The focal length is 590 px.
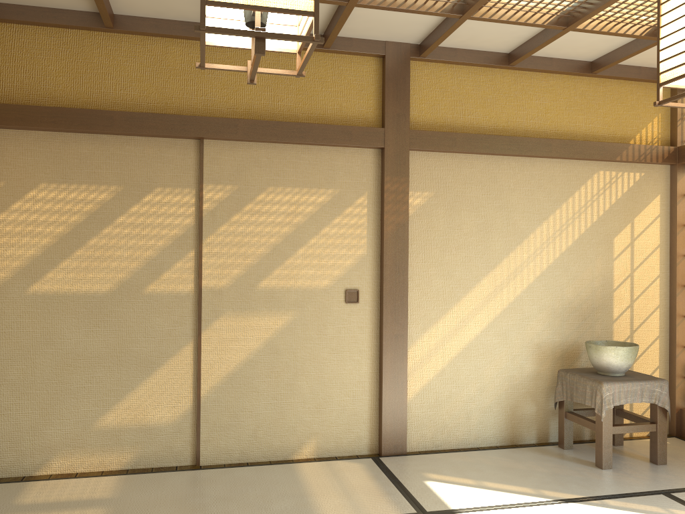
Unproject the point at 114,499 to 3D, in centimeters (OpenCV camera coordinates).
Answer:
(-132, 141, 344)

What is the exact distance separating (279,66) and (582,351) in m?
3.19

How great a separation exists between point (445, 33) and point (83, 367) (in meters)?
3.24

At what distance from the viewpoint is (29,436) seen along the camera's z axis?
3.83 metres

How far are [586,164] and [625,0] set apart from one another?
1.49 meters

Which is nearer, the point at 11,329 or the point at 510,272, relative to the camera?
the point at 11,329

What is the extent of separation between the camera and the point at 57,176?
3.88m

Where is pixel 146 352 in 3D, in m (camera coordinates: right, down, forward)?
(-1.32, 0.64, 4.00)

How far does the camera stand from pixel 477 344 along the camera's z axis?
4.52m

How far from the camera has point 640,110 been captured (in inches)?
191

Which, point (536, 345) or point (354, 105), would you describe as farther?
point (536, 345)

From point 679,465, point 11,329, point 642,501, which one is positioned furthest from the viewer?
point 679,465

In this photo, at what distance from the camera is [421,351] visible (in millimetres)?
4413

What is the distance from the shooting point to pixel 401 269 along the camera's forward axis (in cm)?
430

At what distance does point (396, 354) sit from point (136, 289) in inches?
73.5

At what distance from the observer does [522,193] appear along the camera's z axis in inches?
182

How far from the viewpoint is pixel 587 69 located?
15.3 feet

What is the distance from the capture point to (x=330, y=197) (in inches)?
168

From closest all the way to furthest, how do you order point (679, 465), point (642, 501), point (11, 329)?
point (642, 501) < point (11, 329) < point (679, 465)

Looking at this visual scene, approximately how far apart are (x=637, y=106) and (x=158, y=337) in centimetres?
415

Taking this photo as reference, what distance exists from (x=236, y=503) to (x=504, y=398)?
2211 mm

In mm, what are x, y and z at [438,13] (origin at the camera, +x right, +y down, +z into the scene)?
(581, -1477, 3593)
